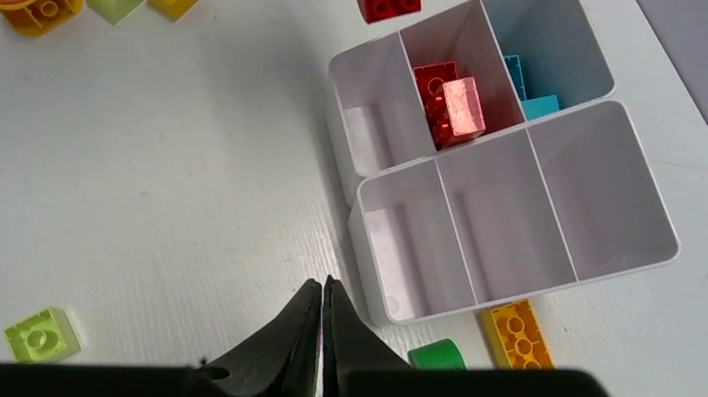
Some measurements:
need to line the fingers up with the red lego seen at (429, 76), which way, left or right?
right

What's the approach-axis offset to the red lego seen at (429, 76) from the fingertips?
approximately 20.4 centimetres

